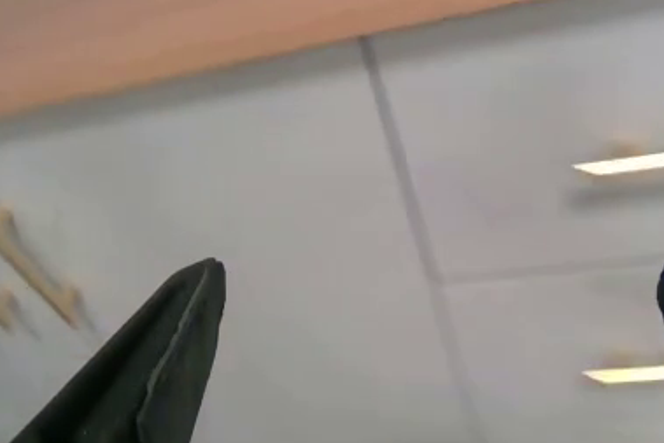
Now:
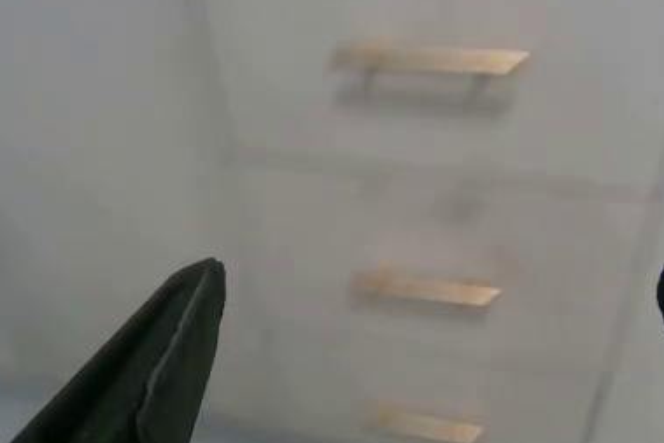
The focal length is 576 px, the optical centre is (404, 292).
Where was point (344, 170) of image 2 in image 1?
[581, 276]
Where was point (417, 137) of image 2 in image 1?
out of view
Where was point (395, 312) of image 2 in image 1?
[629, 390]
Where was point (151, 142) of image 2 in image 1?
[355, 292]
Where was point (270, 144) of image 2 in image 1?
[495, 268]
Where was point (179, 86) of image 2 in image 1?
[390, 236]
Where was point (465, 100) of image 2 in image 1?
out of view
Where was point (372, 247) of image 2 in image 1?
[608, 339]
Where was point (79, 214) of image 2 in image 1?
[272, 367]
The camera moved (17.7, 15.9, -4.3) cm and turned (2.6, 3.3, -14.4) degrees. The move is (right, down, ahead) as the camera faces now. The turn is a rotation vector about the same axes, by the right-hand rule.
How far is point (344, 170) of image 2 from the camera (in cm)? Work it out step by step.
Same point in image 1: (581, 276)
Lens distortion: small
With the camera's turn undone = (581, 276) rotated by (-2.6, -3.3, 14.4) degrees = (541, 342)
Disparity in x = 541 - 344 = 197 px
Pixels from centre = 541 - 404 = 137 px
Depth = (focal length · move right - pixels from centre · move ahead) / disparity = (576 · 17.7 - 137 · (-4.3)) / 197 = (10195.2 - (-589.1)) / 197 = 10784.3 / 197 = 54.7 cm
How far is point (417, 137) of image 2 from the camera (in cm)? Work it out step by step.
Same point in image 1: out of view, so can't triangulate
Estimated depth ≈ 50.6 cm
